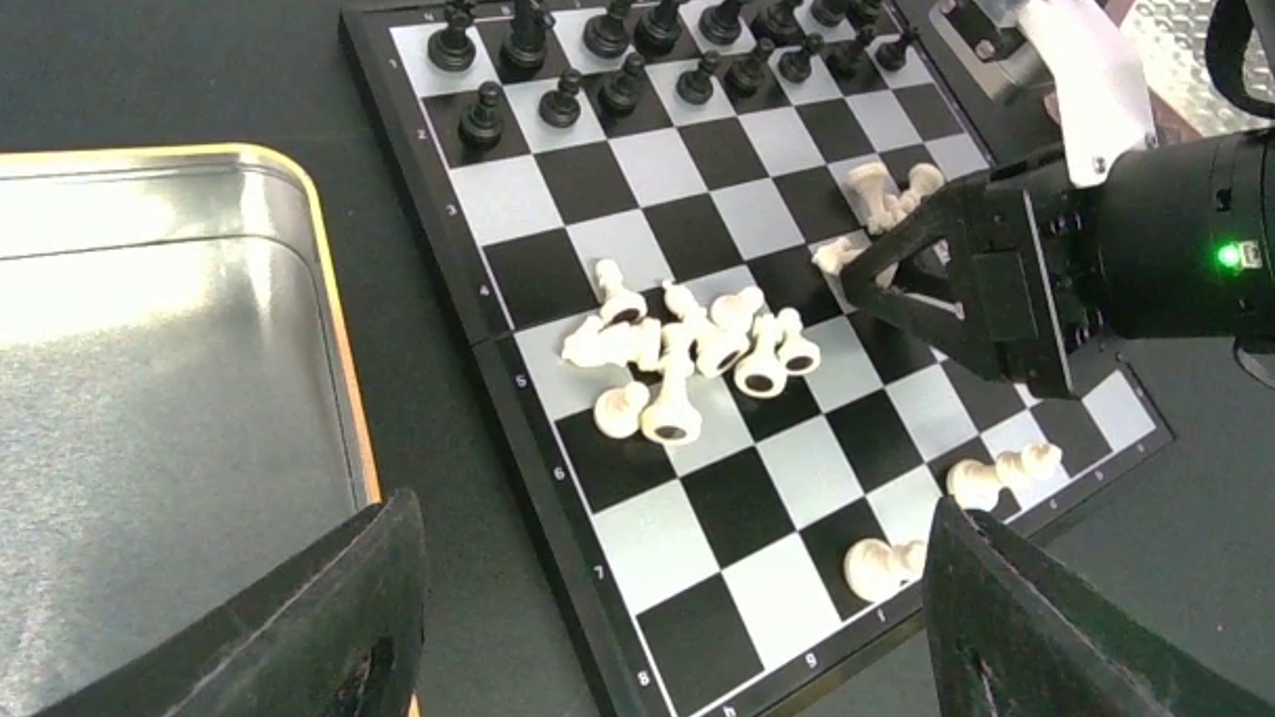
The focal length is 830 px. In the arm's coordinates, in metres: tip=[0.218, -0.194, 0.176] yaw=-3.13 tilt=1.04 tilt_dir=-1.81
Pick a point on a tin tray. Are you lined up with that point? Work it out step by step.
Tin tray: pixel (183, 435)
Going straight down, the gripper lands at: (444, 669)
Offset right in the image ≈ -0.081 m
Offset up in the image ≈ 0.056 m
Image right, in the arm's axes = (cos(yaw), sin(yaw)) = (cos(-3.13), sin(-3.13)) = (-1.000, -0.012)
Image up, in the arm's axes = (-sin(yaw), cos(yaw)) = (0.012, -1.000)
Move = offset right * image right + offset up * image up = -0.081 * (-1.000, -0.012) + 0.056 * (0.012, -1.000) = (0.082, -0.055) m
Goal = tip + move = (0.218, -0.194) + (0.082, -0.055) = (0.300, -0.249) m
Length of the move = sqrt(0.082^2 + (-0.055)^2) = 0.099 m
Lined up (within 0.02 m)? 0.099 >= 0.02, so no
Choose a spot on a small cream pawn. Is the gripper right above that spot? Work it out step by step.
Small cream pawn: pixel (800, 355)
Going straight down, the gripper lands at: (444, 669)
Offset right in the image ≈ 0.104 m
Offset up in the image ≈ 0.103 m
Image right, in the arm's axes = (cos(yaw), sin(yaw)) = (cos(-3.13), sin(-3.13)) = (-1.000, -0.012)
Image up, in the arm's axes = (-sin(yaw), cos(yaw)) = (0.012, -1.000)
Move = offset right * image right + offset up * image up = 0.104 * (-1.000, -0.012) + 0.103 * (0.012, -1.000) = (-0.103, -0.104) m
Goal = tip + move = (0.218, -0.194) + (-0.103, -0.104) = (0.115, -0.298) m
Length of the move = sqrt((-0.103)^2 + (-0.104)^2) = 0.146 m
Lined up (within 0.02 m)? 0.146 >= 0.02, so no
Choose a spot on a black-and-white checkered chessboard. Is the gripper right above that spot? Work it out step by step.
Black-and-white checkered chessboard: pixel (697, 556)
Going straight down, the gripper lands at: (444, 669)
Offset right in the image ≈ 0.070 m
Offset up in the image ≈ 0.034 m
Image right, in the arm's axes = (cos(yaw), sin(yaw)) = (cos(-3.13), sin(-3.13)) = (-1.000, -0.012)
Image up, in the arm's axes = (-sin(yaw), cos(yaw)) = (0.012, -1.000)
Move = offset right * image right + offset up * image up = 0.070 * (-1.000, -0.012) + 0.034 * (0.012, -1.000) = (-0.070, -0.035) m
Goal = tip + move = (0.218, -0.194) + (-0.070, -0.035) = (0.148, -0.229) m
Length of the move = sqrt((-0.070)^2 + (-0.035)^2) = 0.078 m
Lined up (within 0.02 m)? 0.078 >= 0.02, so no
